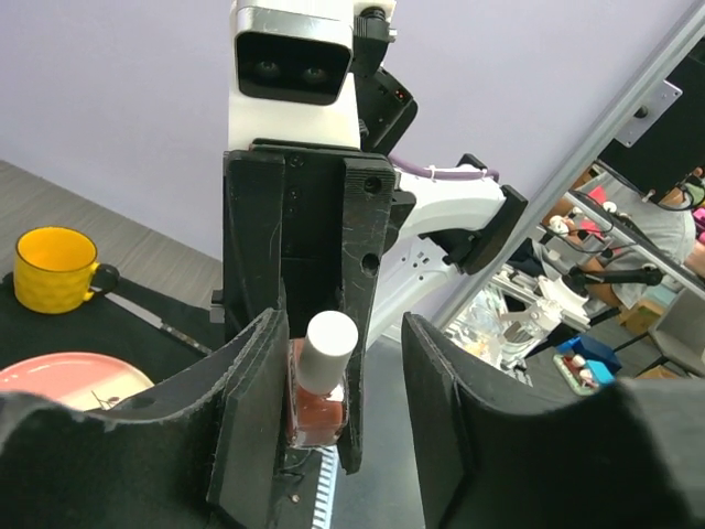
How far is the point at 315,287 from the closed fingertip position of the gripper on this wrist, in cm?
6.1

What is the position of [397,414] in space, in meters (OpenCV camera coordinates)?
(0.075, 0.254, 0.743)

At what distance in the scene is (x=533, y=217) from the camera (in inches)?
29.67

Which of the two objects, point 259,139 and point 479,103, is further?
point 479,103

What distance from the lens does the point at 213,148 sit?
749mm

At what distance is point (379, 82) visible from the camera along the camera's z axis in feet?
0.786

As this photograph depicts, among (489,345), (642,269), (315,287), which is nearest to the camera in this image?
(315,287)

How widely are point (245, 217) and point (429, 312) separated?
2.529ft

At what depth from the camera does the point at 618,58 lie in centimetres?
62.9

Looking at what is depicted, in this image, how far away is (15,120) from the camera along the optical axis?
75.4 centimetres

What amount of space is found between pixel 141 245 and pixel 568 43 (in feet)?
2.485

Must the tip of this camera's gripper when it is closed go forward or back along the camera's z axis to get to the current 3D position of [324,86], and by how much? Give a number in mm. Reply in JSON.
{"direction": "forward", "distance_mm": 28}

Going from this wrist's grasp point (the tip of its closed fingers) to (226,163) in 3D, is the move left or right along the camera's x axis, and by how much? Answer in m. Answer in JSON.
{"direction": "left", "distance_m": 0.046}

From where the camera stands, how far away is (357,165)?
178mm

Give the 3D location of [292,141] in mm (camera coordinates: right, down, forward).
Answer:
(-27, -55, 191)

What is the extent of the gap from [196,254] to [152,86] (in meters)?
0.294

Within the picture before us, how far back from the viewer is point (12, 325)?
536mm

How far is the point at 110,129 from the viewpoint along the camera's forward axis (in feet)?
2.451

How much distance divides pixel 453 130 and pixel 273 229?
59.8 cm

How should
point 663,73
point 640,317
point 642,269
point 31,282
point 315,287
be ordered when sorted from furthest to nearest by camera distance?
point 640,317, point 642,269, point 663,73, point 31,282, point 315,287

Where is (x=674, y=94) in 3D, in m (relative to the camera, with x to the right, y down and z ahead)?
(0.546, -0.293, 0.727)

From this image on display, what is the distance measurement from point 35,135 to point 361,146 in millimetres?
779

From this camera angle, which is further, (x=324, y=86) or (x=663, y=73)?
(x=663, y=73)

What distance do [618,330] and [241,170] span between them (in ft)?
13.387

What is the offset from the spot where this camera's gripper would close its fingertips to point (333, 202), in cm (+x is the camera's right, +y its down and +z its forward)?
(-0.6, -4.7, 4.2)

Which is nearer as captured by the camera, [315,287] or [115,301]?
[315,287]

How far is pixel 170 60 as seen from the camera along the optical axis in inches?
26.80
